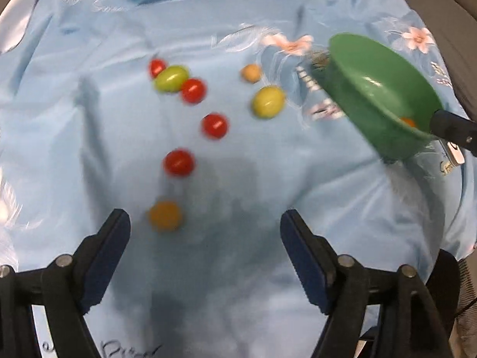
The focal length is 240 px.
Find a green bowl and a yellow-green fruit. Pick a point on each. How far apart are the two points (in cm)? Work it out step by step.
Green bowl: pixel (375, 85), depth ≈ 31.7 cm
Yellow-green fruit: pixel (268, 103), depth ≈ 25.4 cm
Offset across the image ≈ 22.5 cm
Depth offset = 31.7 − 25.4 = 6.3 cm
Straight-line distance = √(offset across the image² + depth offset²) = √(22.5² + 6.3²) = 23.4 cm
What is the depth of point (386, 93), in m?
0.31
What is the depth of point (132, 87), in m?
0.29
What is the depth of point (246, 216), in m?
0.20
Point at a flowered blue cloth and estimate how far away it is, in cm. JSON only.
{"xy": [62, 133], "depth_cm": 22.1}
